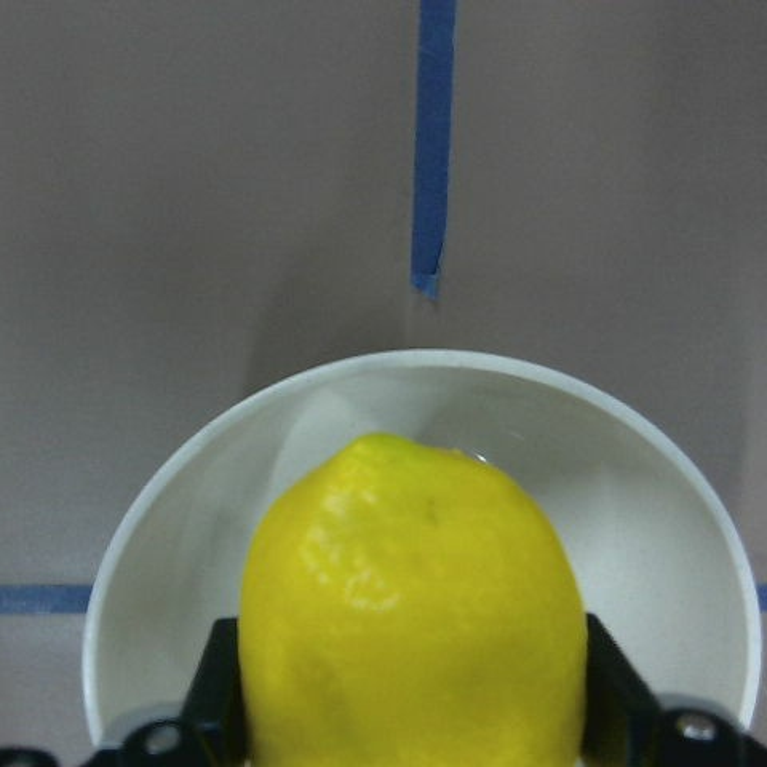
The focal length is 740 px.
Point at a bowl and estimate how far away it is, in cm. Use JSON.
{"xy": [655, 552], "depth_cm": 20.9}
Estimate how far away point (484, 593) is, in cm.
13.4
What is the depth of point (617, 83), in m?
0.206
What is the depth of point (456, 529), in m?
0.140
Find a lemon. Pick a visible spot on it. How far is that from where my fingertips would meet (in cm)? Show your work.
Where the fingertips would meet: pixel (403, 653), depth ≈ 16.0 cm
Lemon: pixel (414, 622), depth ≈ 13.1 cm
Ahead = object depth - fingertip depth = 13.1 - 16.0 = -2.9 cm
Right of the fingertips ≈ 0.0 cm
Down from the fingertips ≈ -1.6 cm
Distance = sqrt(ahead^2 + right^2 + down^2) = sqrt((-2.9)^2 + 0.0^2 + (-1.6)^2) = 3.3 cm
